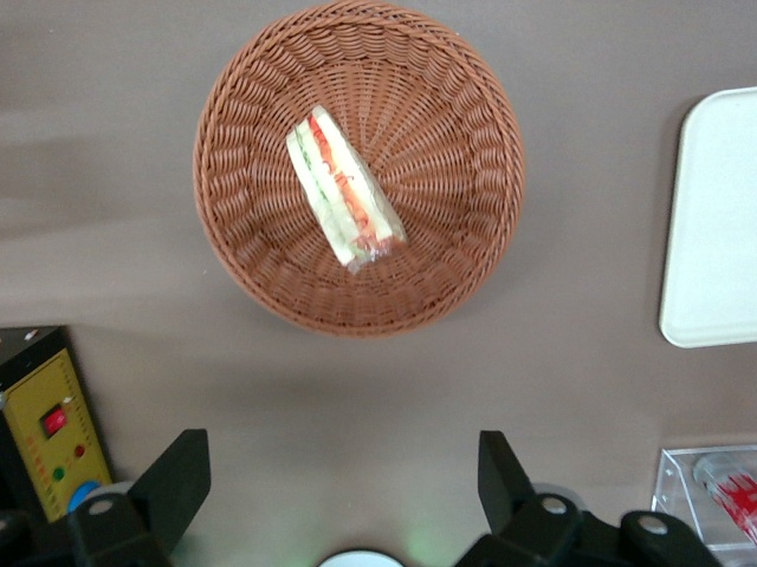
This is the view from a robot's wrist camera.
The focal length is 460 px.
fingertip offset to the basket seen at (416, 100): right: 0.046 m, up: 0.180 m, forward: 0.287 m
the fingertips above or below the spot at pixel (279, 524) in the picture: above
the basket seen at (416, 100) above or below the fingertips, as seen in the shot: above
